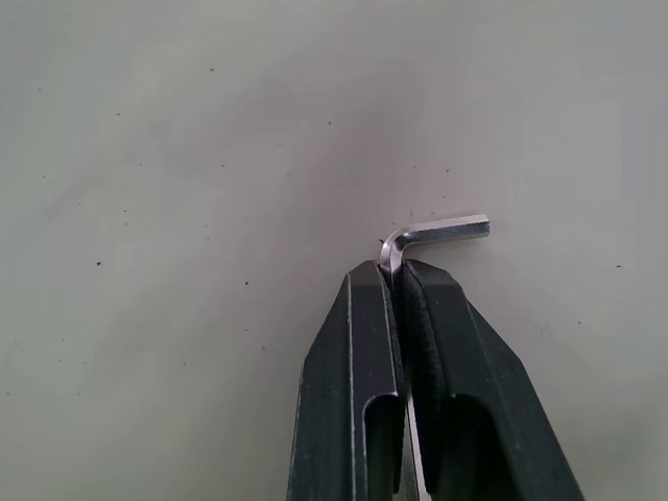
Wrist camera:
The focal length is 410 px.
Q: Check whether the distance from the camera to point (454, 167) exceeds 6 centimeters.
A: yes
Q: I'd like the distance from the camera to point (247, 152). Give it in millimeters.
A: Somewhere near 112 millimeters.
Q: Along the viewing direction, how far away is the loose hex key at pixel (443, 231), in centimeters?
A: It's roughly 10.4 centimeters from the lens.
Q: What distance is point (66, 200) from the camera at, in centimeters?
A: Approximately 11.1 centimeters.
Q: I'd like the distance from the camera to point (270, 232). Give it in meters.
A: Around 0.107 meters.
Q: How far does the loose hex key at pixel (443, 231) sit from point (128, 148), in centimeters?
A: Roughly 8.9 centimeters.
